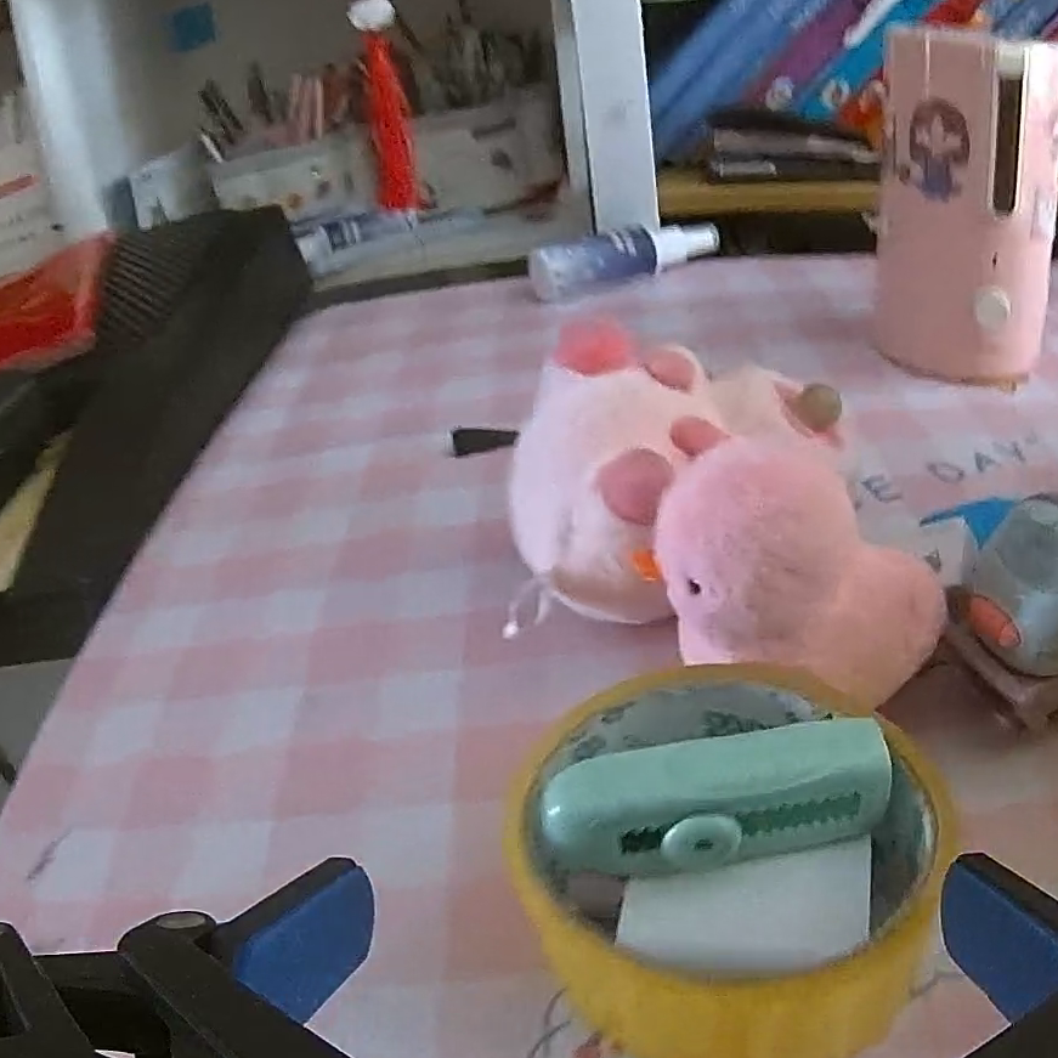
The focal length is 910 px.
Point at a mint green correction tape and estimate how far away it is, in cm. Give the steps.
Location: (716, 798)
Edge pixels: (532, 831), (894, 775)
Span in pixels = √((894 − 532)² + (831 − 775)²) = 366 px
True span ≈ 7.3 cm
Depth = focal length × true span / span in pixels = 910 × 7.3 / 366 = 18.2 cm
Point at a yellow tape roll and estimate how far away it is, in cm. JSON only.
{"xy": [731, 973], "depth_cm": 15.1}
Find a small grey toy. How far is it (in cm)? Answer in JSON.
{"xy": [1045, 587], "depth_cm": 20.3}
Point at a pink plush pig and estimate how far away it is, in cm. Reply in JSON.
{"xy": [716, 515], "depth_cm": 19.8}
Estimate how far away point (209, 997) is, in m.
0.076
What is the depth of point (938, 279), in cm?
37.1
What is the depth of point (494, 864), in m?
0.220
